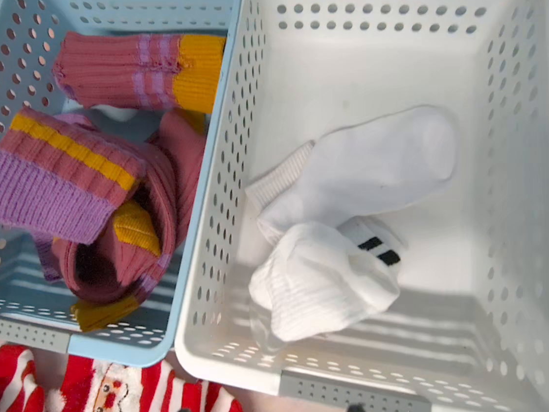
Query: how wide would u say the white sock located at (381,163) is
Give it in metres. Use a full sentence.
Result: The width of the white sock located at (381,163) is 0.077 metres.
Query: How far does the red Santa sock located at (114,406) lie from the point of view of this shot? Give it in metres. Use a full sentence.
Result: The estimated depth of the red Santa sock located at (114,406) from the camera is 0.271 metres.
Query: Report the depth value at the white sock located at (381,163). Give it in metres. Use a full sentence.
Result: The camera's distance to the white sock located at (381,163) comes out to 0.283 metres.
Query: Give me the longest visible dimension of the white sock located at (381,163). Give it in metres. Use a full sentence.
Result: In the real world, the longest dimension of the white sock located at (381,163) is about 0.154 metres.
